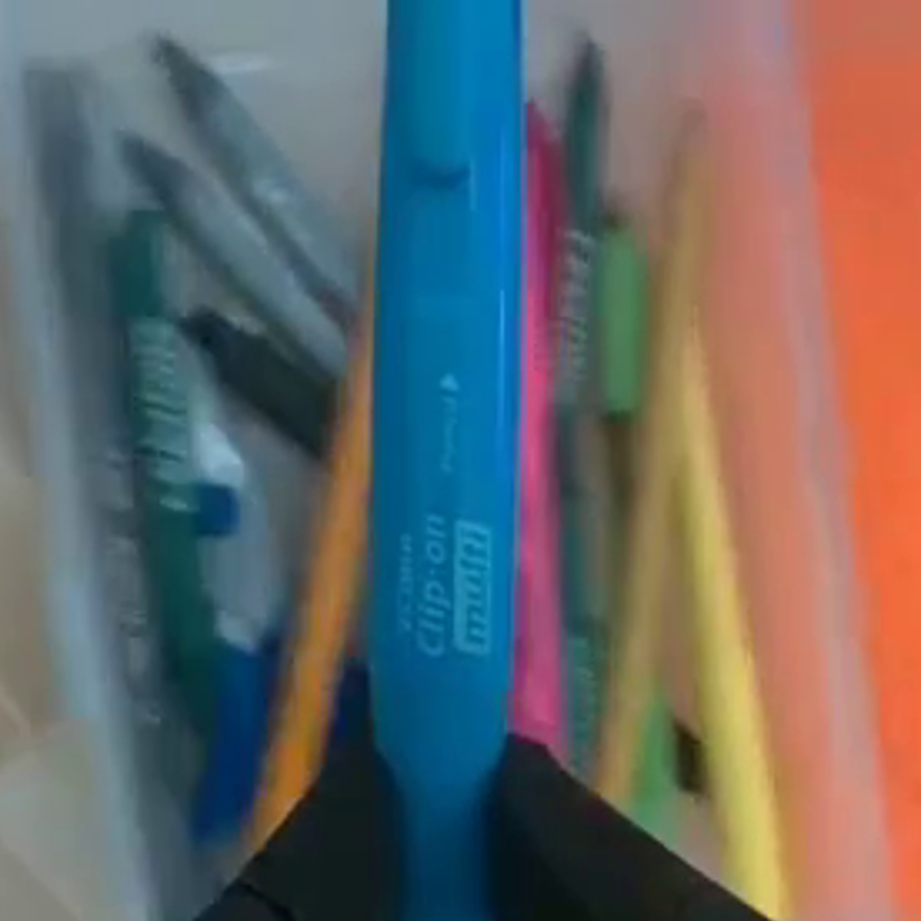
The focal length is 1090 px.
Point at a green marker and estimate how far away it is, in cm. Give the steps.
Location: (155, 348)
Edges: (139, 211), (198, 728)
Size in the image = √((198 - 139)² + (728 - 211)²) = 520 px
Actual size ≈ 8.8 cm
Depth = focal length · actual size / size in the image = 1090 · 8.8 / 520 = 18.4 cm
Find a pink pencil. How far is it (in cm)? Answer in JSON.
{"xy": [538, 669], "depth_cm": 18.9}
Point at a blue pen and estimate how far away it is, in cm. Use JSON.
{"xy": [448, 148], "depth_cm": 8.7}
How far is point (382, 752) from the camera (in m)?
0.097
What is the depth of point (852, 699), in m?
0.193
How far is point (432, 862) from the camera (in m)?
0.094
